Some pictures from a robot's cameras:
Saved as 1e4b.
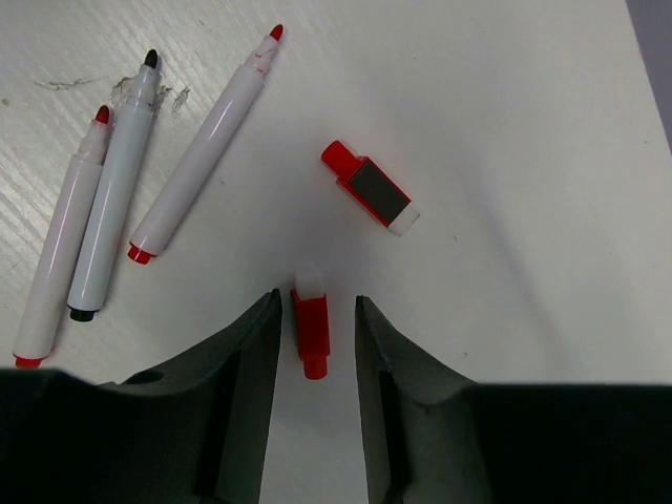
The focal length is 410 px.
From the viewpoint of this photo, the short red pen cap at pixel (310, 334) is 149 mm away.
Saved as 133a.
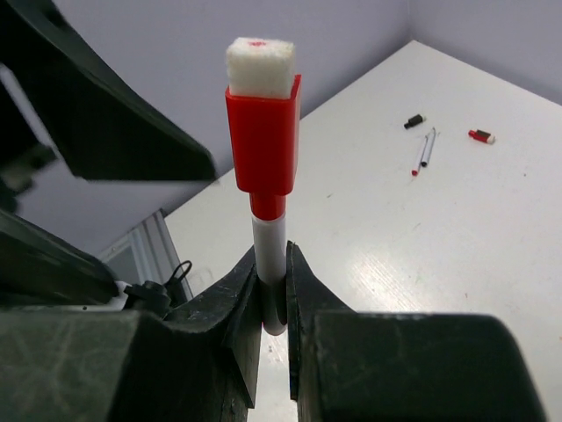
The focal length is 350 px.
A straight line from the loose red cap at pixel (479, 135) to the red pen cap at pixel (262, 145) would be 614 mm long.
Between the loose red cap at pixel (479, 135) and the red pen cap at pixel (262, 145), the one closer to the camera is the red pen cap.
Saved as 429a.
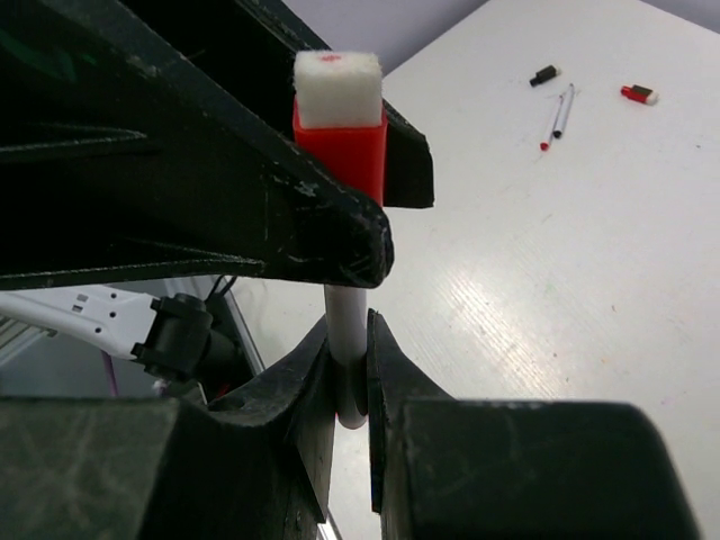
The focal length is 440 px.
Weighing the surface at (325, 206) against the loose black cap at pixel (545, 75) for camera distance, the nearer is the surface at (325, 206).
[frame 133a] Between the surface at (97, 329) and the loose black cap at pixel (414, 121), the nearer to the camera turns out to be the surface at (97, 329).
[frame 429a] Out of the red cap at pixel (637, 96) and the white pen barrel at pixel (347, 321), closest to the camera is the white pen barrel.
